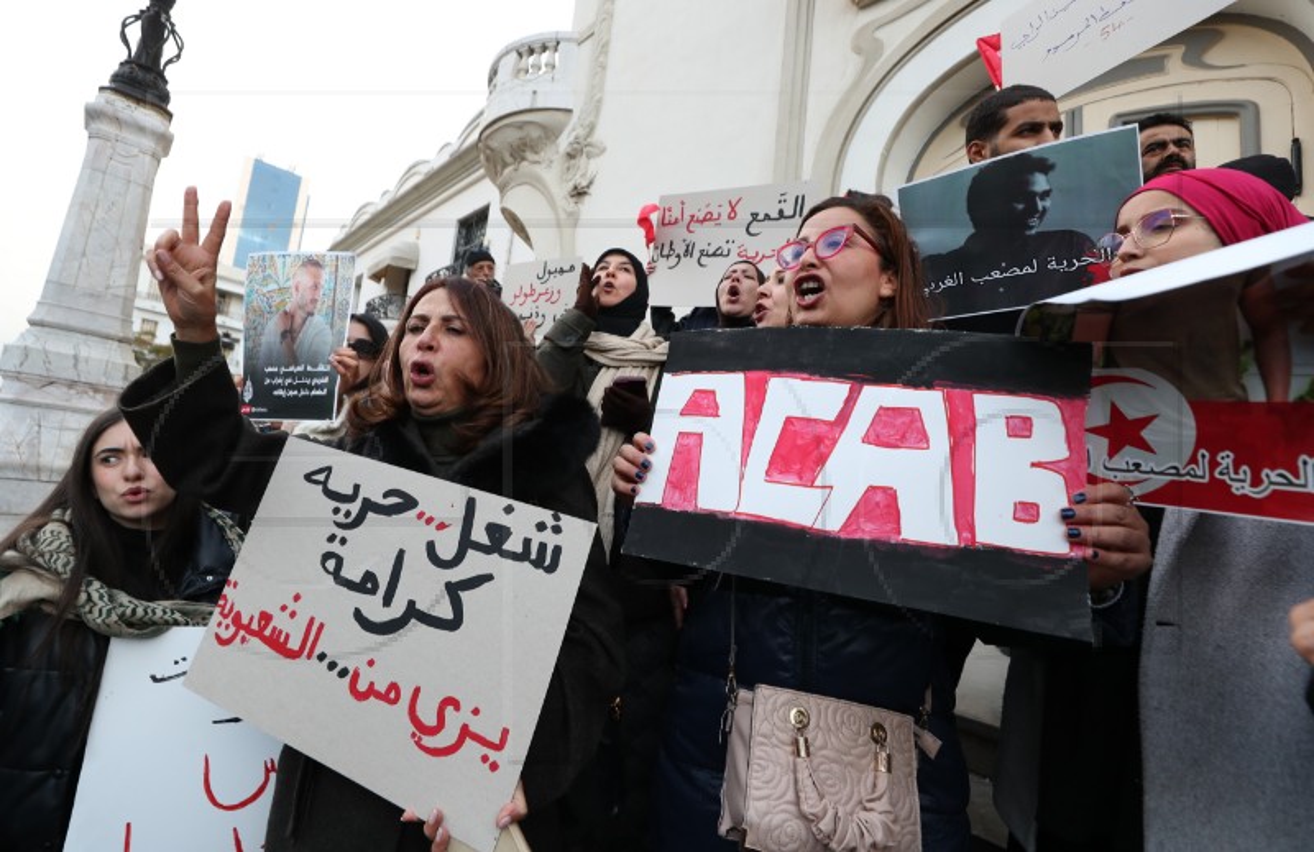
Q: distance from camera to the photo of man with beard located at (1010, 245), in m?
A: 1.46
